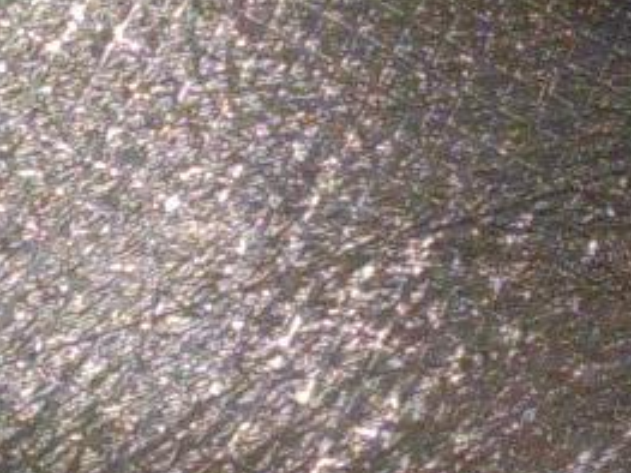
The distance between the camera and the spot at (613,234) comes out to 12.9 inches.
The range from the camera to the spot at (133,150) is 12.4 inches.
The distance from the camera to the spot at (207,310) is 12.2 inches.
The spot at (176,135) lies at roughly 12.5 inches from the camera.
In this image, the depth of the spot at (541,164) is roughly 12.9 inches.
The camera depth at the spot at (97,207) is 12.2 inches.
